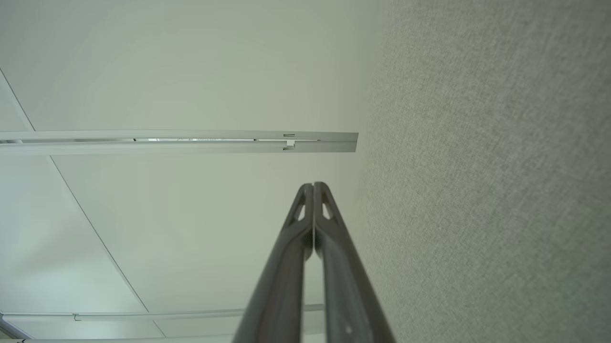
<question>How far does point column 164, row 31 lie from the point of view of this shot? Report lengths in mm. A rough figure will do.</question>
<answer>about 592 mm</answer>
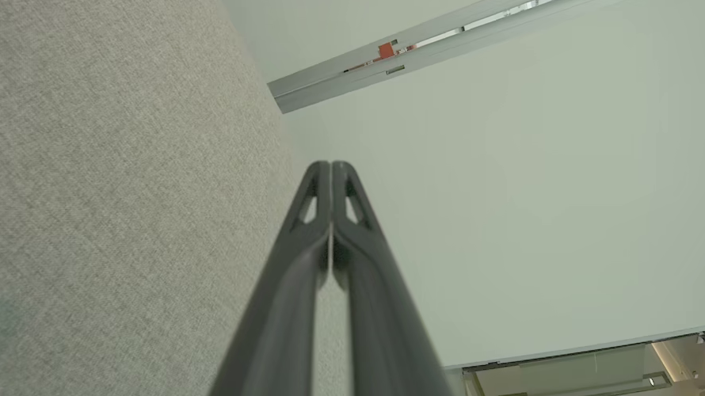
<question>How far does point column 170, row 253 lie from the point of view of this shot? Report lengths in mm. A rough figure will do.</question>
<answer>about 215 mm</answer>
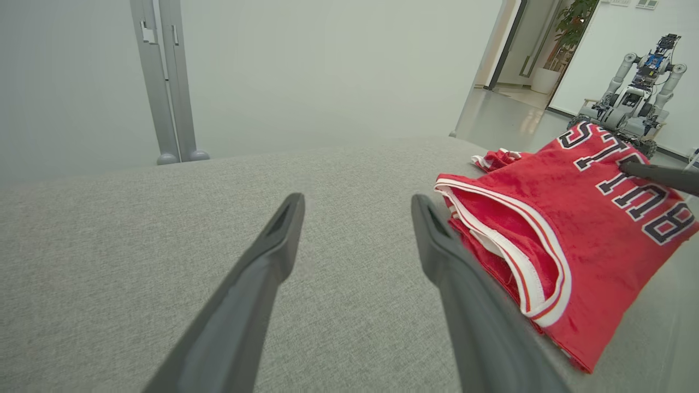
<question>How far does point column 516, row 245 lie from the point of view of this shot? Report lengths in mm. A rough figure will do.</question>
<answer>about 261 mm</answer>
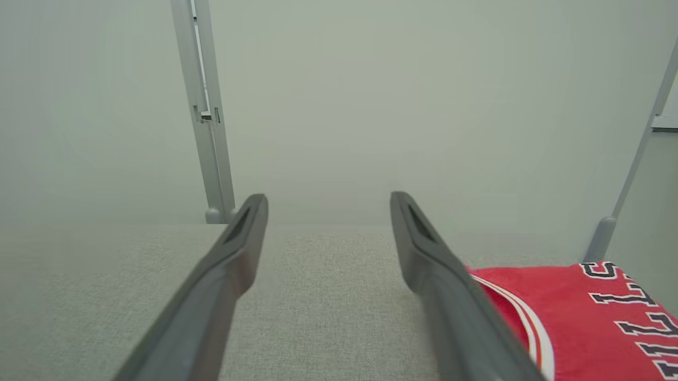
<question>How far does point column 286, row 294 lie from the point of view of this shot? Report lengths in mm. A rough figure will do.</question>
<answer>about 343 mm</answer>
